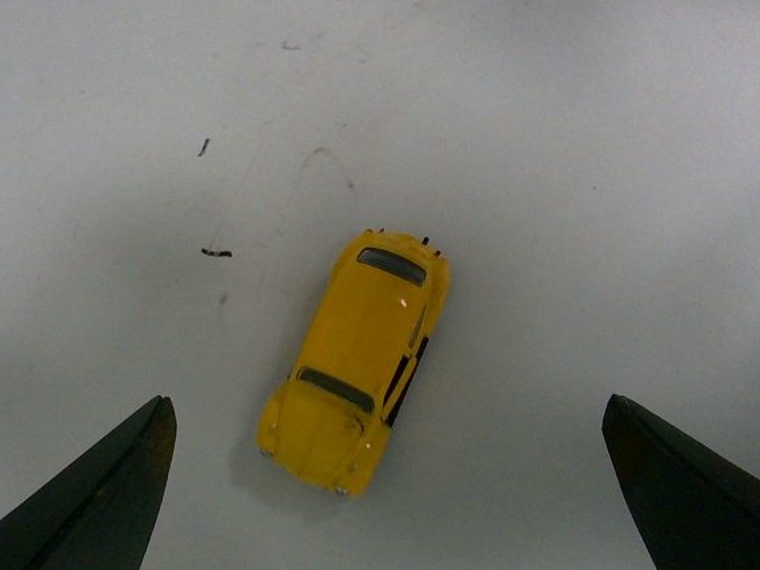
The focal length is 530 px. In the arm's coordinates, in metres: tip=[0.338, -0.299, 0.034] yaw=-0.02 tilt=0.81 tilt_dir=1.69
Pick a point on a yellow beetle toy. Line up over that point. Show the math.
Yellow beetle toy: pixel (359, 358)
Going straight down, the gripper lands at: (390, 417)
Gap right in the image ≈ -0.009 m
Gap up in the image ≈ 0.018 m
Image right, in the arm's axes = (cos(yaw), sin(yaw)) = (cos(-0.02), sin(-0.02)) = (1.000, -0.020)
Image up, in the arm's axes = (-sin(yaw), cos(yaw)) = (0.020, 1.000)
Move = gap right × image right + gap up × image up = -0.009 × (1.000, -0.020) + 0.018 × (0.020, 1.000) = (-0.009, 0.018) m
Target = tip + move = (0.338, -0.299) + (-0.009, 0.018) = (0.329, -0.281) m
Length of the move = √((-0.009)² + 0.018²) = 0.02012 m
Lined up before the move (within 0.02 m)? 0.02012 ≥ 0.02, so no
